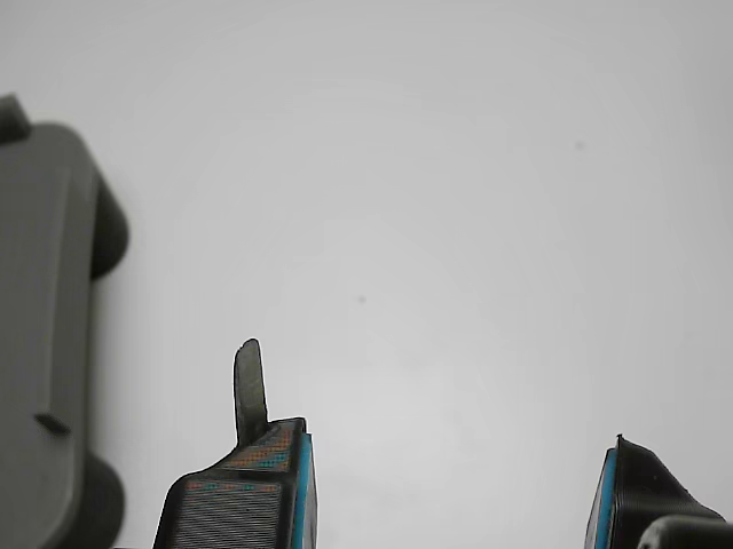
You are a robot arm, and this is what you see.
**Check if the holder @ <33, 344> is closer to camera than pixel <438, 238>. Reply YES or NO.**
YES

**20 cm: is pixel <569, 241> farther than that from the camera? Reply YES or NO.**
YES

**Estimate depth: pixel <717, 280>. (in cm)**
Pixel <717, 280> sits about 31 cm away.

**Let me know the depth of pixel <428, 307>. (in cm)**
31 cm or so.

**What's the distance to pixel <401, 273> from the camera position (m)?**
Pixel <401, 273> sits about 0.31 m away.

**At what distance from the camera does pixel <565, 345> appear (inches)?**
I'd estimate 12 in.

